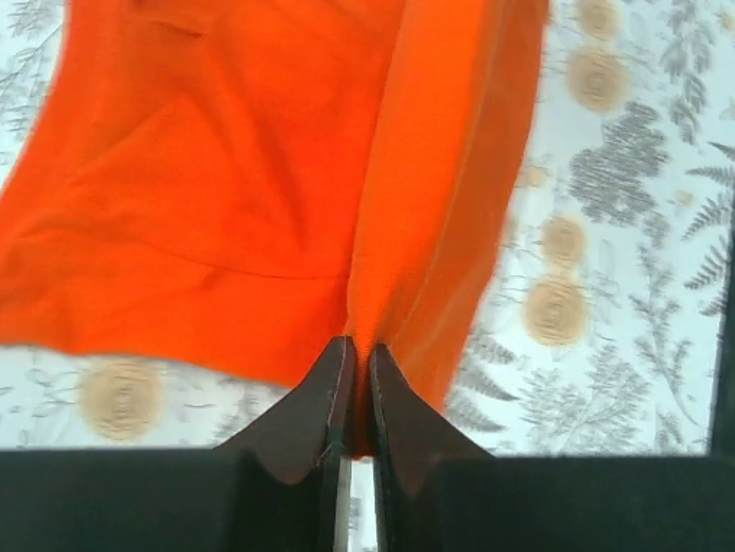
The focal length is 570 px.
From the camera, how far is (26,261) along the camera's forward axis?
26.4 cm

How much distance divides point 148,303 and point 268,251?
0.209 feet

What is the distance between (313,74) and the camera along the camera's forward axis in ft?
0.989

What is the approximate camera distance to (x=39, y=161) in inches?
10.78

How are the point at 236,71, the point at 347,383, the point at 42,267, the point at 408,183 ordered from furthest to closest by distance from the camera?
the point at 236,71, the point at 42,267, the point at 408,183, the point at 347,383

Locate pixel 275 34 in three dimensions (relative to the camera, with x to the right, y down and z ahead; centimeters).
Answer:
(-4.8, -12.7, 29.9)

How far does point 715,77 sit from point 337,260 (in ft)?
0.926

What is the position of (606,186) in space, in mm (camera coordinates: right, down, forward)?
(145, -54, 345)

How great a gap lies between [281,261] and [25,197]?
0.413 feet

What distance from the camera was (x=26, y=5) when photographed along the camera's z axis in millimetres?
285

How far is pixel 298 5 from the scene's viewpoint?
0.303m

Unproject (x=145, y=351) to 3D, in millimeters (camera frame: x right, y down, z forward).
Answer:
(-109, 37, 276)

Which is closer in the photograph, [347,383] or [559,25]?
[347,383]

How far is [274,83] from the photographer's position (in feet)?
0.973

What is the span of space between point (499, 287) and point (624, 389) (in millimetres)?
98

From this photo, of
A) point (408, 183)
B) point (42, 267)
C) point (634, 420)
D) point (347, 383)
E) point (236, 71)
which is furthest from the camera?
point (634, 420)

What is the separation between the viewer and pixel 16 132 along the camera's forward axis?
27.8 cm

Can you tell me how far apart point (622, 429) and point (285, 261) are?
0.716 feet

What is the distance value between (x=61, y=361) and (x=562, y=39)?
335 mm

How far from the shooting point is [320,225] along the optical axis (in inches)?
11.68

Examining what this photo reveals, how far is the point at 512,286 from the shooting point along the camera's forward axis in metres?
0.325

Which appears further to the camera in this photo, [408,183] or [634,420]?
[634,420]

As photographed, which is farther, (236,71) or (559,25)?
(559,25)
